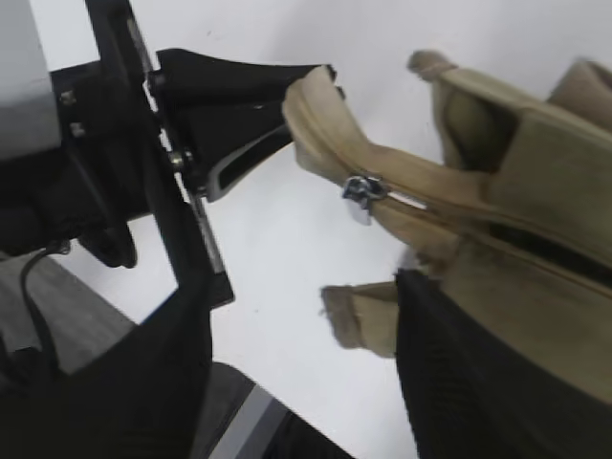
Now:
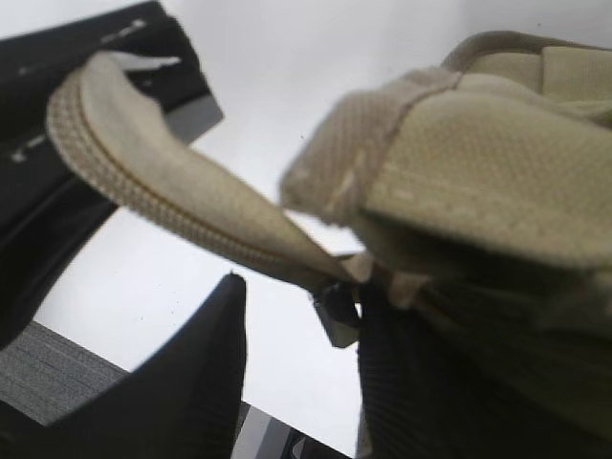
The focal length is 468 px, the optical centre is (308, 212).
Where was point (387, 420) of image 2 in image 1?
on the gripper
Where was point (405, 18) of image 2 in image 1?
[427, 107]
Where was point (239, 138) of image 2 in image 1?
[292, 167]
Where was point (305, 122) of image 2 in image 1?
hidden
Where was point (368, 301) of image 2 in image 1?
on the gripper
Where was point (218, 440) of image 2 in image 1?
on the gripper
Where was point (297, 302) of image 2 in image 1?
[309, 300]
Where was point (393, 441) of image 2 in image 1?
on the gripper
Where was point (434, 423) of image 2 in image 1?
on the gripper
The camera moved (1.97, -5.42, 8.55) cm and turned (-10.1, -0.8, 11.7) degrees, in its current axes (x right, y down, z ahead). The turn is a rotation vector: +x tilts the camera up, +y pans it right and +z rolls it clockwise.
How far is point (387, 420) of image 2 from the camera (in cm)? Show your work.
Same point in image 1: it moves with the camera, so can't triangulate
Depth: about 8.9 cm
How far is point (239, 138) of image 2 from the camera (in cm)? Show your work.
Same point in image 1: (292, 167)
Lens distortion: small
Corrected for the turn = (292, 167) rotated by (10.1, 0.8, -11.7) degrees = (280, 86)
Disparity in y = 86 - 138 = -52 px
Pixels from centre = 86 - 212 = -126 px
Depth = (focal length * move down - pixels from centre * move ahead) / disparity = (468 * (-5.42) - (-126) * 8.55) / (-52) = (-2536.56 - (-1077.3)) / (-52) = -1459.26 / (-52) = 28.1 cm
